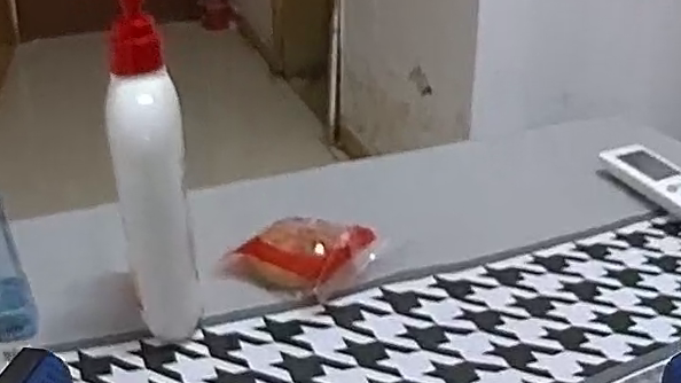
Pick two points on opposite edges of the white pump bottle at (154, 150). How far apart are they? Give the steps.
Real size ≈ 3.6 cm
Endpoints: (111, 160), (183, 145)
Size in pixels = √((183 − 111)² + (160 − 145)²) = 74 px
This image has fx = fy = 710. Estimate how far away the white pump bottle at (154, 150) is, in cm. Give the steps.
Distance from the camera = focal length × real size / size in pixels = 710 × 3.6 / 74 = 34.5 cm
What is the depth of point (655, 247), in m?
0.458
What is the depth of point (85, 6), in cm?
354.8
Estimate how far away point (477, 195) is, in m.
0.527
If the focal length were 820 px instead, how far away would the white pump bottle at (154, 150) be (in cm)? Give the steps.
Distance from the camera = focal length × real size / size in pixels = 820 × 3.6 / 74 = 39.9 cm
